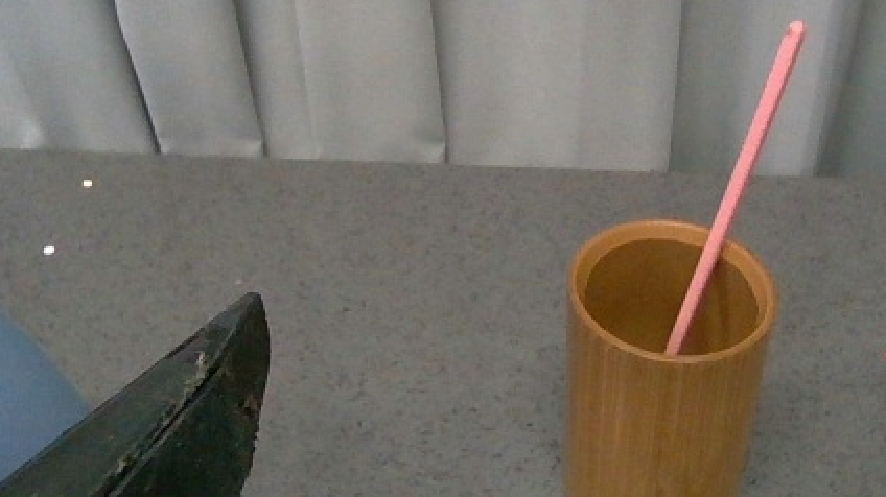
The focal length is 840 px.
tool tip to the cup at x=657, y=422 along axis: 14.0 centimeters.
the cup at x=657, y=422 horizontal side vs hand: Right.
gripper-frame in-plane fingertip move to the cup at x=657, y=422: Right by 4.1 centimeters, then down by 18.3 centimeters.
